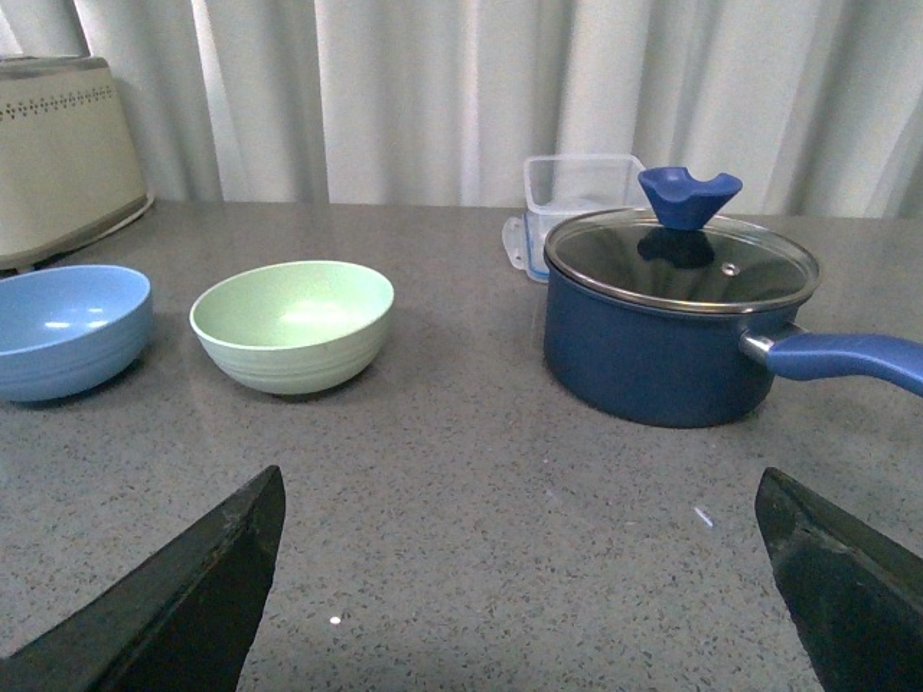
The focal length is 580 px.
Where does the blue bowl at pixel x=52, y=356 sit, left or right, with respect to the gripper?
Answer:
I'm going with left.
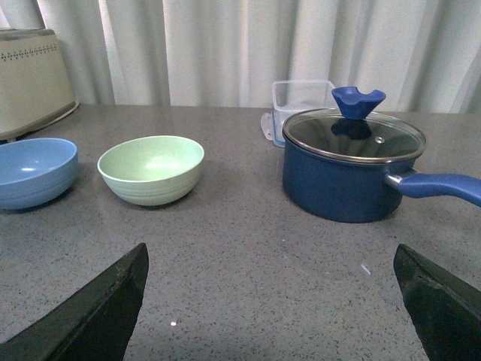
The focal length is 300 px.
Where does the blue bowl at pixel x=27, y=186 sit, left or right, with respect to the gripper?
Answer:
I'm going with left.
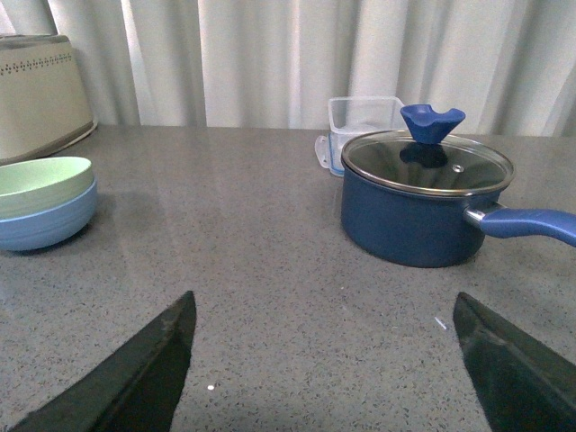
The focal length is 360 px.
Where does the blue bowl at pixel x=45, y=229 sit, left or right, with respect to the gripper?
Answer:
I'm going with left.
